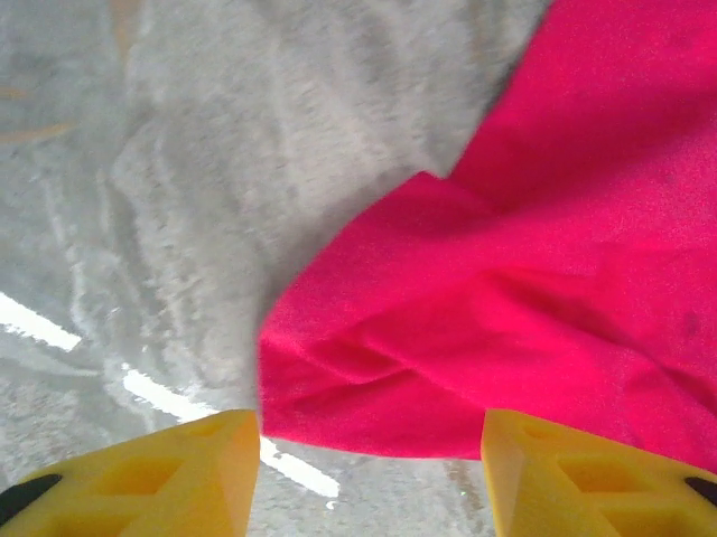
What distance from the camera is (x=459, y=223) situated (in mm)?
153

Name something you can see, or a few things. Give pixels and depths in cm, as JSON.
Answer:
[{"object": "shirt", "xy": [504, 314], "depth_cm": 17.1}]

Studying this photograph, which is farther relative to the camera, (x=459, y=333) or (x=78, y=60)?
(x=459, y=333)

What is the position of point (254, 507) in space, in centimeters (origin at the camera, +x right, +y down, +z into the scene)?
(-4.4, 9.5, 17.4)

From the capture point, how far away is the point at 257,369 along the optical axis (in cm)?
15.9

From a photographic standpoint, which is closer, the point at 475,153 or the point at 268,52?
the point at 268,52

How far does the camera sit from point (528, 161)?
16.9 cm

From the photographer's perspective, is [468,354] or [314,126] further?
[468,354]

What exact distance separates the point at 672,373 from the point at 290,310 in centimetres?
19.8

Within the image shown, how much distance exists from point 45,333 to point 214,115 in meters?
0.084

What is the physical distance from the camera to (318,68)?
13.9 cm

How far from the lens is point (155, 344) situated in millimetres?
144

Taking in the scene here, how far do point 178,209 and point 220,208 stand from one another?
1.2 centimetres

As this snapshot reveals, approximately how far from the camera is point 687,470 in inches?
2.54

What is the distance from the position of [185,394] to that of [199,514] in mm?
96

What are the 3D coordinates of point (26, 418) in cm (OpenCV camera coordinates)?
(-10.6, 4.7, 13.7)

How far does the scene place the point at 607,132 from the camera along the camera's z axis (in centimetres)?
17.3

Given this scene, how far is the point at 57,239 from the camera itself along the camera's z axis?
0.127 meters
